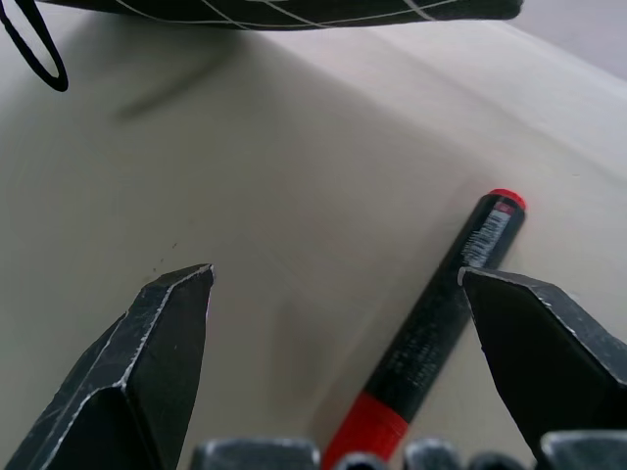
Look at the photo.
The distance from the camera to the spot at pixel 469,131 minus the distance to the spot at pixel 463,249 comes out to 22 mm.
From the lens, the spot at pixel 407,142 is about 153 mm away.
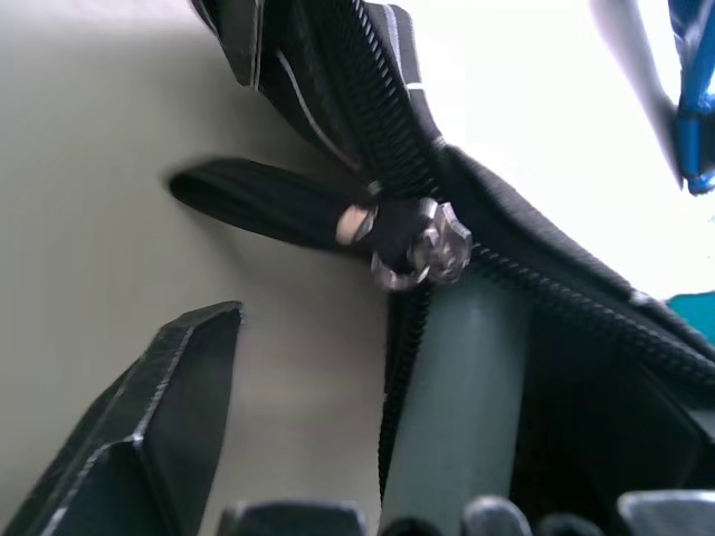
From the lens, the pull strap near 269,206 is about 85 mm away.
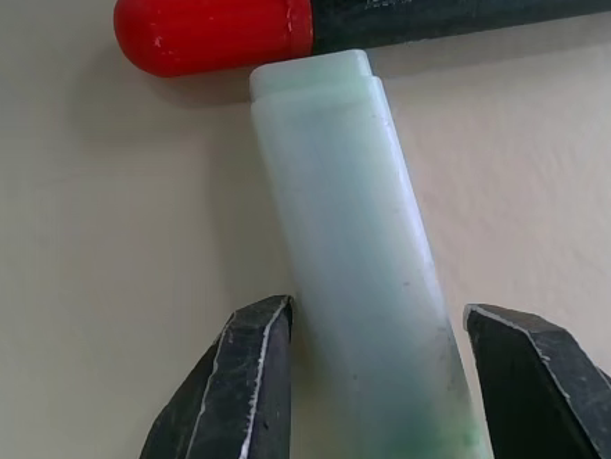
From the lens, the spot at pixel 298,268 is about 96 mm away.
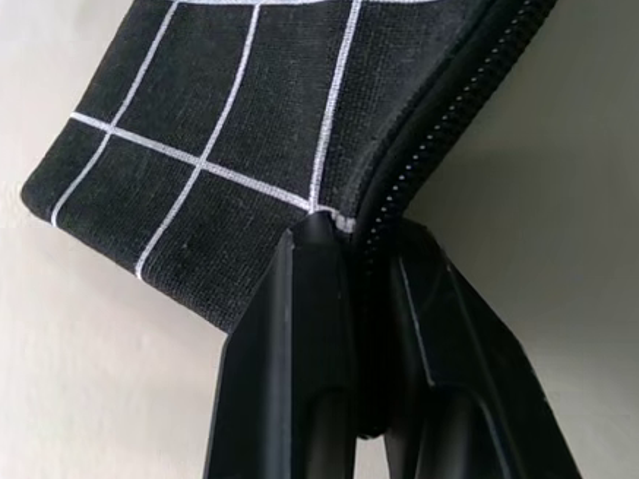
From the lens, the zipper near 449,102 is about 80 mm away.
